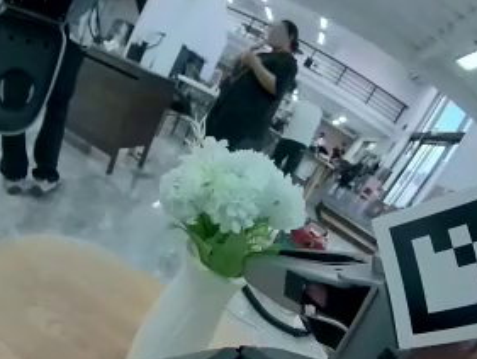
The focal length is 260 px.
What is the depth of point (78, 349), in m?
0.315
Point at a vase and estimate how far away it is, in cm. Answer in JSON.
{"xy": [182, 324], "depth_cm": 26.2}
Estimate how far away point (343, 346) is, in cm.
13.3
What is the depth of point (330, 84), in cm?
571.4
